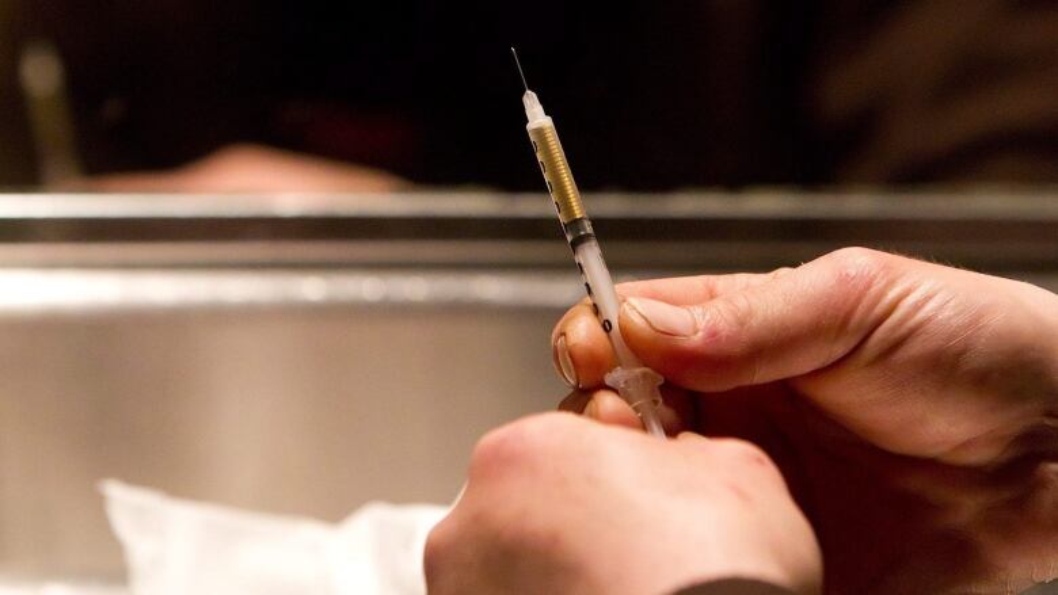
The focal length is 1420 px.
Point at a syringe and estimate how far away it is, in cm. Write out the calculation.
Location: (592, 264)
Endpoints: (513, 48), (657, 435)
Size in the image = √((657 − 513)² + (435 − 48)²) = 413 px
Real size ≈ 10.0 cm
Distance from the camera = focal length × real size / size in the image = 1420 × 10.0 / 413 = 34.4 cm
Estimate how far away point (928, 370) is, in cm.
35.2
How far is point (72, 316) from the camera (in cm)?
47.2
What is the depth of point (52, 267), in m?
0.48
